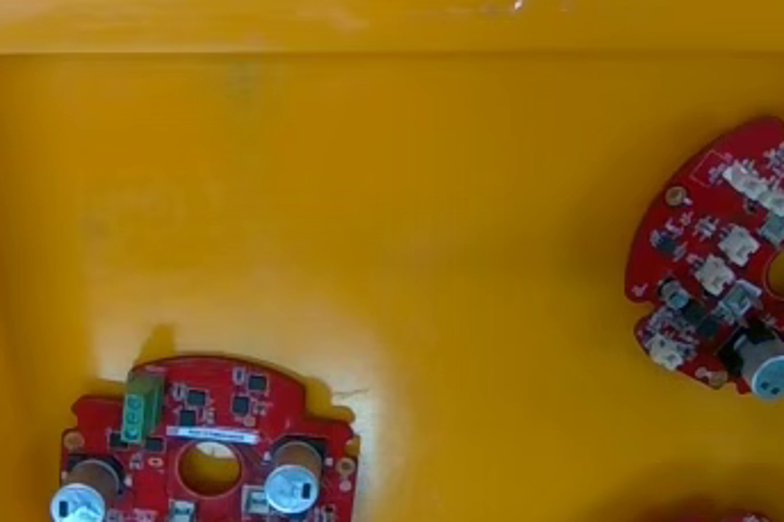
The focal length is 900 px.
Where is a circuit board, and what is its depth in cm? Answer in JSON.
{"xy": [245, 411], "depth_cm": 27.6}
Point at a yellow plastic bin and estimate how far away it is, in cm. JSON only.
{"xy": [411, 76], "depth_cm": 24.5}
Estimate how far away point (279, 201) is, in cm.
25.6
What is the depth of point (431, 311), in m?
0.27
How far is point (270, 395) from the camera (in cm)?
27.6
